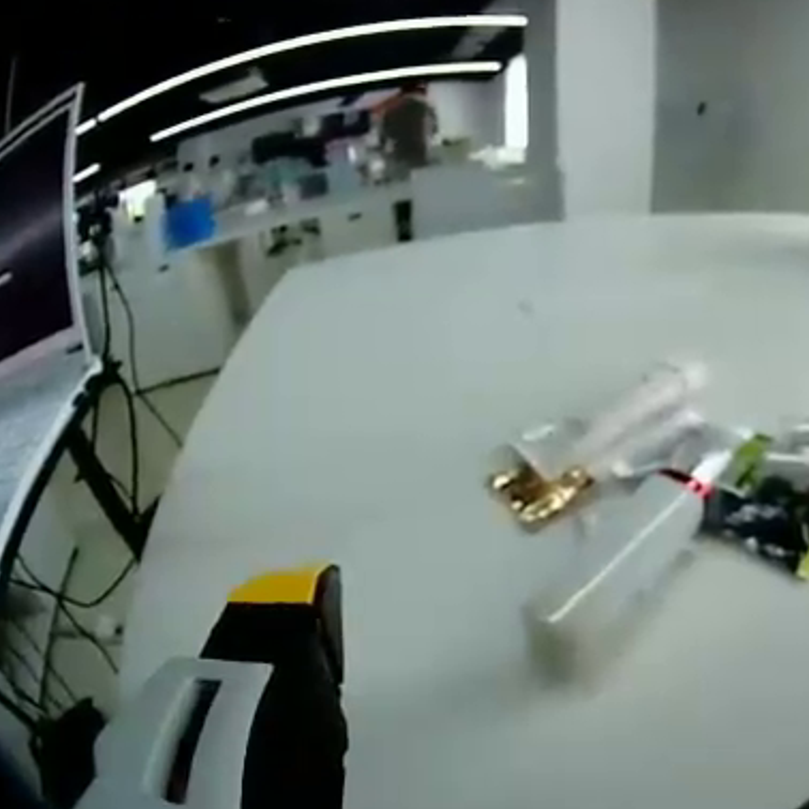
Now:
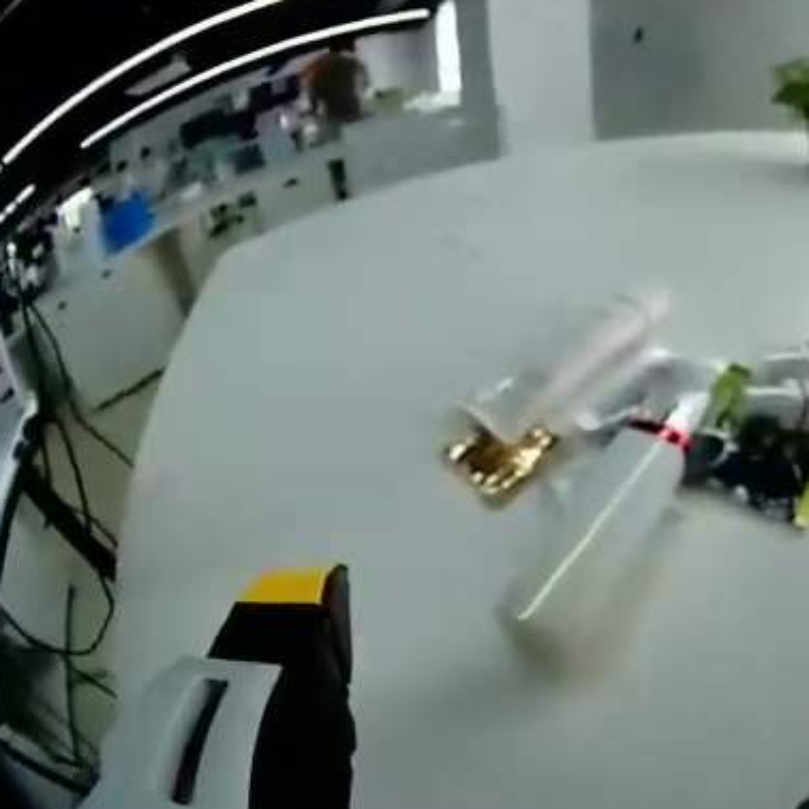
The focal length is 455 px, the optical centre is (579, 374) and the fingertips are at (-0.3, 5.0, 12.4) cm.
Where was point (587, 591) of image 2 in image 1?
[606, 614]
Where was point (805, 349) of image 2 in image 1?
out of view
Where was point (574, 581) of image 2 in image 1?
[596, 596]
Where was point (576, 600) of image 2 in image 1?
[596, 620]
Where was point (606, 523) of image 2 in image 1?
[629, 551]
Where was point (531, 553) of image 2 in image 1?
[558, 574]
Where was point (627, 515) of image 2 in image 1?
[647, 552]
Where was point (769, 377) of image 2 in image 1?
[789, 445]
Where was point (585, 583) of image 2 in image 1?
[606, 600]
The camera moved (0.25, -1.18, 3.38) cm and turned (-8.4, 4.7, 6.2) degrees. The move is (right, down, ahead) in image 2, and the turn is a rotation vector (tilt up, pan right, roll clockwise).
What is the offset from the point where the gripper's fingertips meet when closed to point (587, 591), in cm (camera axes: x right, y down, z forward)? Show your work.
In image 1: (606, 614)
Lens distortion: too large to triangulate
Depth by eye ≈ 17.7 cm
Right of the camera ≈ 0.3 cm
Down from the camera ≈ 9.2 cm
From the fingertips = (right, down, depth) − fingertips = (0.3, 9.2, 17.7) − (-0.3, 5.0, 12.4) = (0.6, 4.2, 5.3) cm
Would the fingertips close on that exact spot? no
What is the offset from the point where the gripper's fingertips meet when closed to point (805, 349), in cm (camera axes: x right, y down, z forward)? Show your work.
In image 1: out of view, so can't triangulate
Depth by eye ≈ 30.0 cm
Right of the camera ≈ 16.4 cm
Down from the camera ≈ -1.8 cm
From the fingertips = (right, down, depth) − fingertips = (16.4, -1.8, 30.0) − (-0.3, 5.0, 12.4) = (16.7, -6.8, 17.6) cm
Would the fingertips close on that exact spot? no
